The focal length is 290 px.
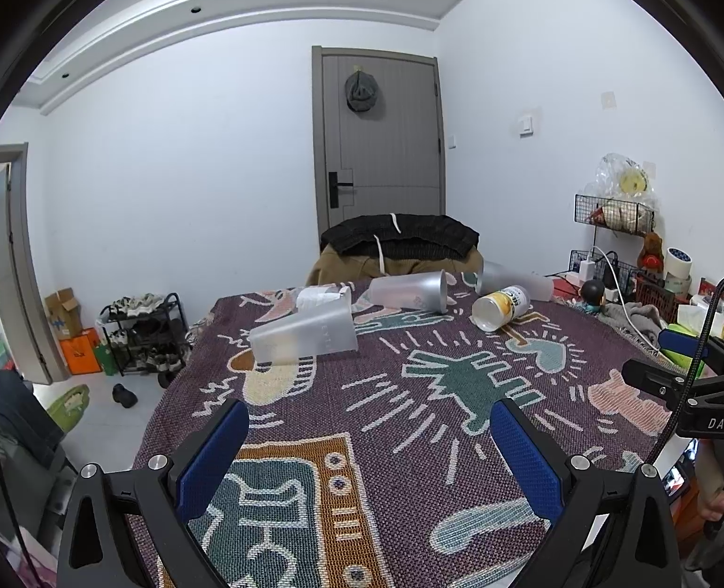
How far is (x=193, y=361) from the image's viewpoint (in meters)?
0.354

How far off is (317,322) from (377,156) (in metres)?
1.632

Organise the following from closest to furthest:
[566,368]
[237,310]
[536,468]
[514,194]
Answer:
[536,468] → [566,368] → [237,310] → [514,194]

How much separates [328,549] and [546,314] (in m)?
0.578

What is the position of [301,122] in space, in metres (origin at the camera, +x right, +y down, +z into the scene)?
(-0.379, -1.085, 1.559)

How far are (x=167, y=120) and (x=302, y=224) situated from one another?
4.042 ft

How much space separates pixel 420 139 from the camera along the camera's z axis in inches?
68.60

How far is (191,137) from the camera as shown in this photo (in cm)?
140.9

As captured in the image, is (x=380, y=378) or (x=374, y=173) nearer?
(x=380, y=378)

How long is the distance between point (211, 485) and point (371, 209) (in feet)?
6.148

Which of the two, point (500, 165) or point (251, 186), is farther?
point (251, 186)

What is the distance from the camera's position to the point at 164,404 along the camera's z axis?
263mm

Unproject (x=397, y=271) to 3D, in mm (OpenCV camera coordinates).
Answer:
(110, -70, 891)

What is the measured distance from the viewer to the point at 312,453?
0.813ft

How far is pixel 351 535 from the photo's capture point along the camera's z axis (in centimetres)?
16.4

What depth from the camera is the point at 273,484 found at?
0.685 feet

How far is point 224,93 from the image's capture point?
1365 millimetres

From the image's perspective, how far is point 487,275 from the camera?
59.3cm

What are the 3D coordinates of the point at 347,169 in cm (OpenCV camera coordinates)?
(-9.5, -79.0, 171.4)

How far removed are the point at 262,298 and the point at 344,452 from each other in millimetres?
430

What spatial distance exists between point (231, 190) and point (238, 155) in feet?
0.765

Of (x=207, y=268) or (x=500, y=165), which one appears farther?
(x=207, y=268)

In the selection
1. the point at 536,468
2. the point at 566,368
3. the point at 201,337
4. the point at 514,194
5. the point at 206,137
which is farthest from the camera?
the point at 206,137
